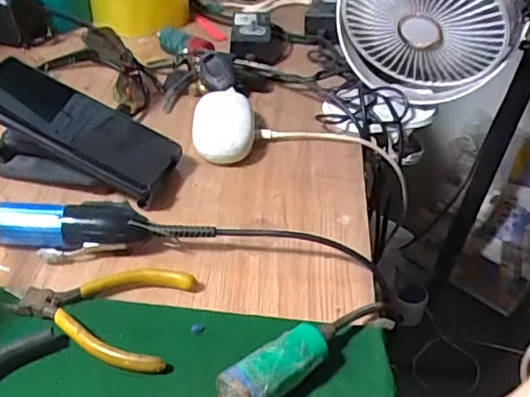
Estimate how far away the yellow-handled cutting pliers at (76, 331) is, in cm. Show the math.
Edges: (24, 292), (194, 291)
Physical size parallel to the image plane ~ 11.2 cm
Size in pixels = sqrt((194 - 24)**2 + (292 - 291)**2) = 170 px
Focal length ~ 550 px
Depth = focal length * physical size / size in pixels = 550 * 11.2 / 170 = 36.2 cm
